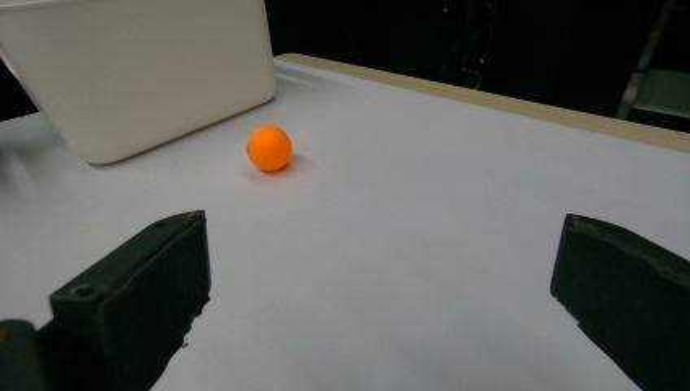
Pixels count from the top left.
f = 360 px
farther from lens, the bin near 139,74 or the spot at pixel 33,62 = The bin near 139,74.
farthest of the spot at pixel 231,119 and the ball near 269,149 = The spot at pixel 231,119.
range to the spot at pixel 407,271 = 21.5 centimetres.
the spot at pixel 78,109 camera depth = 32.1 centimetres.
